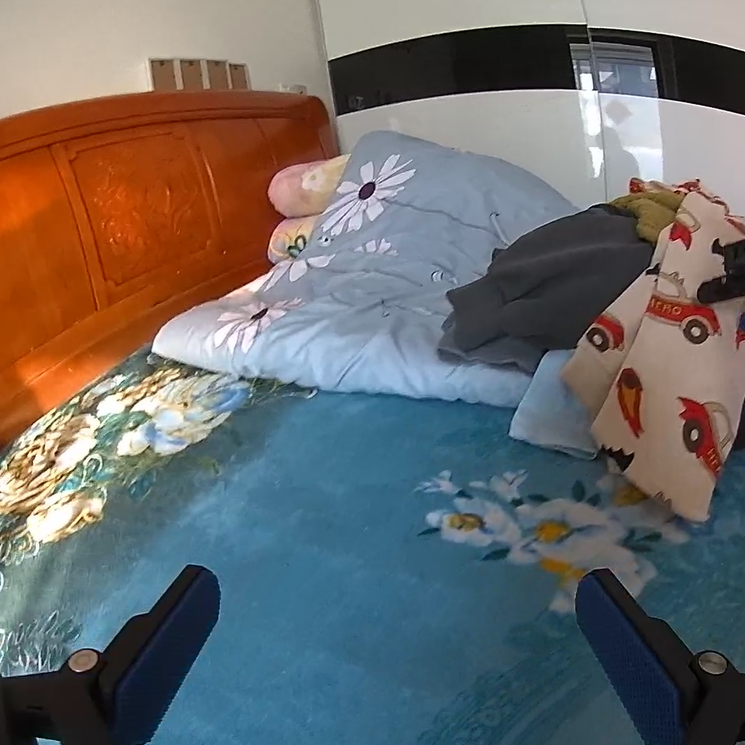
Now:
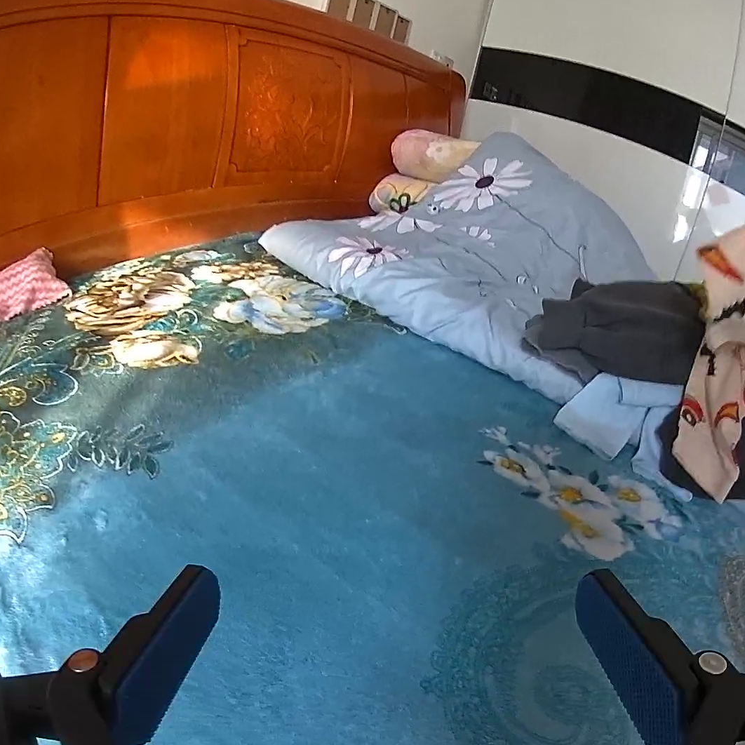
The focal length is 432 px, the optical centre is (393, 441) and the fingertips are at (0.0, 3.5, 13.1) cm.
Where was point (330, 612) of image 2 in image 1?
out of view
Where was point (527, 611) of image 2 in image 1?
[514, 735]
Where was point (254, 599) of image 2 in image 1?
out of view
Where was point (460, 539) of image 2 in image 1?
[406, 660]
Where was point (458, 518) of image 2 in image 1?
[400, 629]
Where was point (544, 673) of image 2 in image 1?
out of view
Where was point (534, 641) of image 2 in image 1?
out of view
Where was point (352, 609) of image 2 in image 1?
out of view
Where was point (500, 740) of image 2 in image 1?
out of view
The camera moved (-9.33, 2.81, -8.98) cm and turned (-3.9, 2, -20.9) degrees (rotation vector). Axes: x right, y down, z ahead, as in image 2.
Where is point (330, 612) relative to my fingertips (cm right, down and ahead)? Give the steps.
Match in image 1: out of view, so can't triangulate
Depth ≈ 24.9 cm
Right of the camera ≈ -3.9 cm
Down from the camera ≈ 10.5 cm
From the fingertips = (right, down, depth) - fingertips = (-3.9, 10.5, 24.9) - (0.0, 3.5, 13.1) = (-3.9, 7.0, 11.8) cm
Between the fingers? no
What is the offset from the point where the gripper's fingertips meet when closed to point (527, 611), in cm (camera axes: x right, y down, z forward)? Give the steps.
Match in image 1: (514, 735)
Lens distortion: too large to triangulate
Depth ≈ 27.4 cm
Right of the camera ≈ 9.3 cm
Down from the camera ≈ 11.8 cm
From the fingertips = (right, down, depth) - fingertips = (9.3, 11.8, 27.4) - (0.0, 3.5, 13.1) = (9.3, 8.3, 14.3) cm
Between the fingers? no
